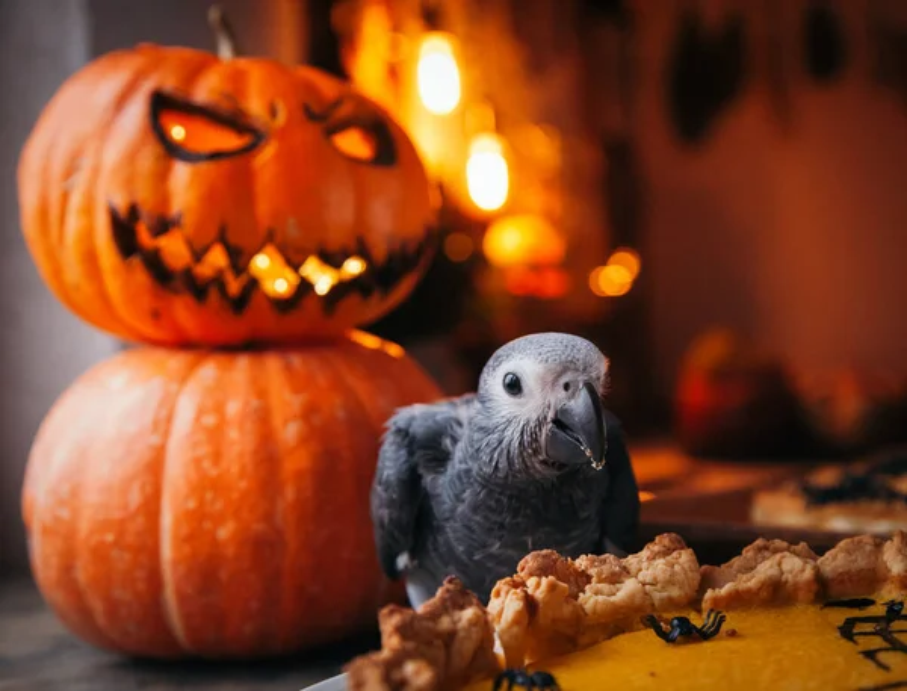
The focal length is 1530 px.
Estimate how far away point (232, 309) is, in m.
0.773
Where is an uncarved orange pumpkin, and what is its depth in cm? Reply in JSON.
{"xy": [216, 498], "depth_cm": 74.7}
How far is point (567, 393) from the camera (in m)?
0.600
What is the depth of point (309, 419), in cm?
76.2
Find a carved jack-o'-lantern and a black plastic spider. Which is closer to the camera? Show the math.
Carved jack-o'-lantern: at (222, 200), depth ≈ 75.9 cm
Black plastic spider: at (687, 626), depth ≈ 55.1 cm
Comparison: 55.1 < 75.9
Closer to the camera: black plastic spider
